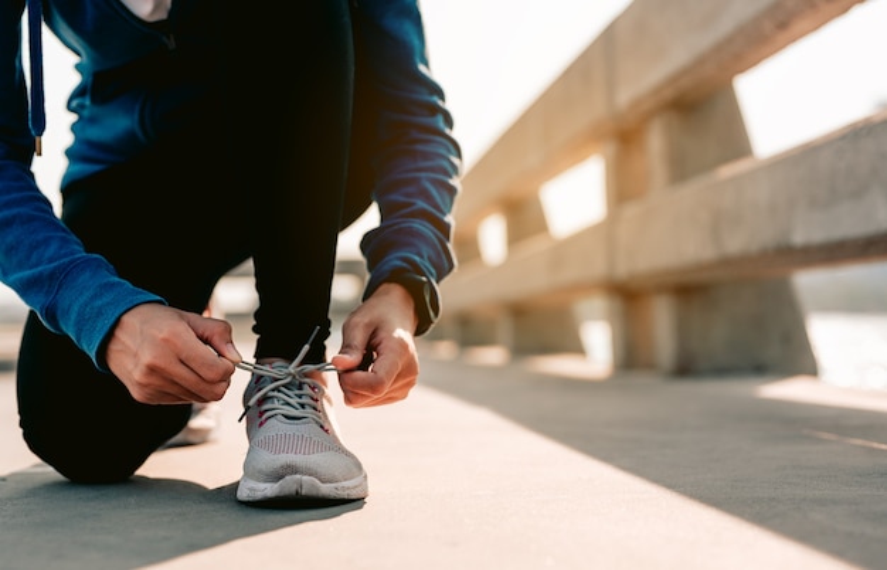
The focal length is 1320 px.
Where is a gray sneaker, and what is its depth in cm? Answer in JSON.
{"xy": [295, 441], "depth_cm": 105.3}
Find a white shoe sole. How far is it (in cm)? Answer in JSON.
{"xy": [301, 489], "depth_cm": 102.4}
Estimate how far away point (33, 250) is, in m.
1.073
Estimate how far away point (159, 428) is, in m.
1.253
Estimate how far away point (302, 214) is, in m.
1.108
